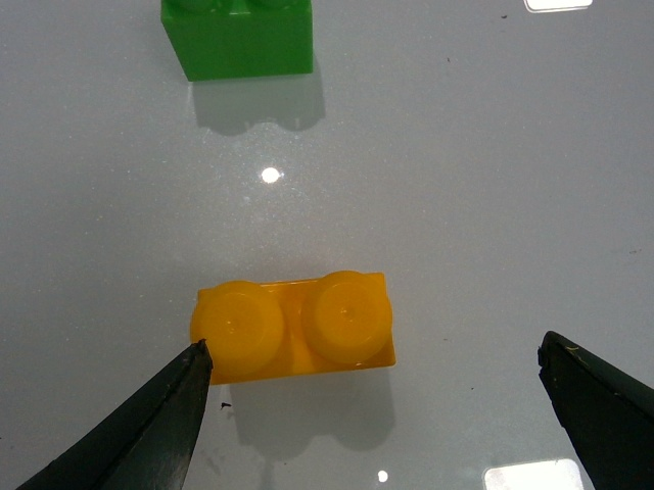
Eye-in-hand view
**Question:** Guess how far the spot at pixel (125, 68) is from the lens. A rough figure will do.
**Answer:** about 209 mm

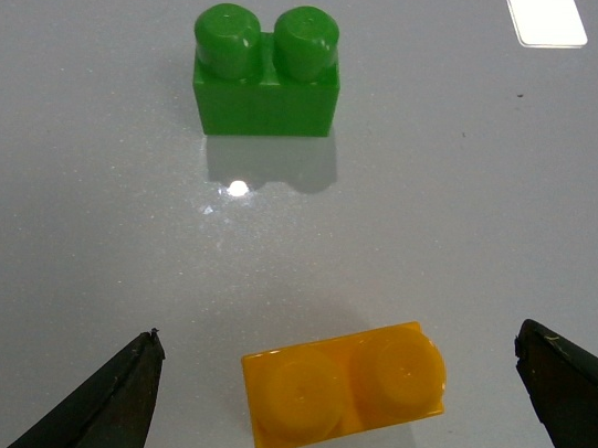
**Question:** Guess how far the spot at pixel (186, 423) is from the lens. A rough figure will do.
**Answer:** about 176 mm

